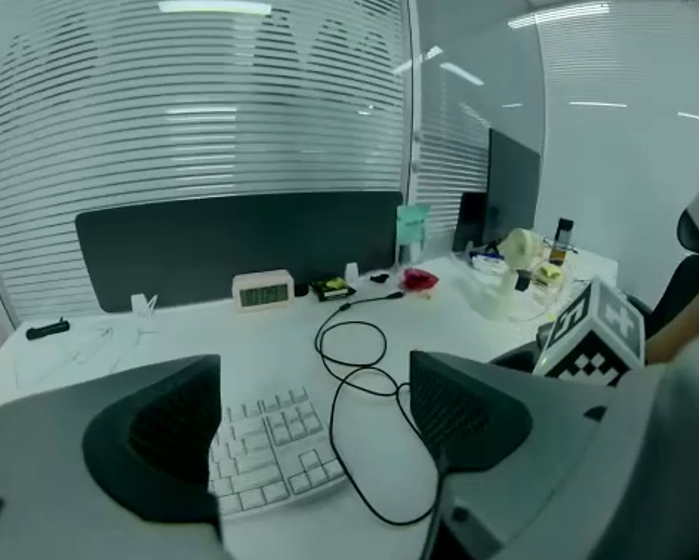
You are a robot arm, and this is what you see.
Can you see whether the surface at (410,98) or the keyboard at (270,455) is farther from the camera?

The surface at (410,98) sits farther back.

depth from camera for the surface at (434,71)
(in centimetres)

The depth is 56.3 centimetres.

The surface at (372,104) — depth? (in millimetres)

That's 530 millimetres.

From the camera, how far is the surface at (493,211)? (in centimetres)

71.0 centimetres from the camera.

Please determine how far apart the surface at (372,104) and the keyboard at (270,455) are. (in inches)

It comes to 31.0 inches.

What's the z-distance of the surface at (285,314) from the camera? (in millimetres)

The camera is 507 millimetres from the surface at (285,314).

